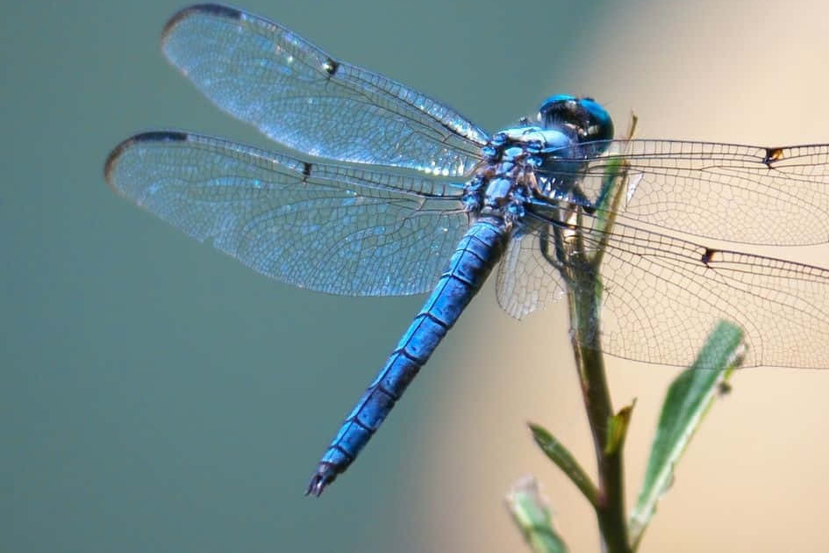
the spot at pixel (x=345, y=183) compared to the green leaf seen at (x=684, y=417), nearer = The green leaf seen at (x=684, y=417).
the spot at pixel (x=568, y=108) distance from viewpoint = 7.7 in.
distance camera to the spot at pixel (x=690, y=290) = 7.0 in.
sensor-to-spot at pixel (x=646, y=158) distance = 7.3 in.
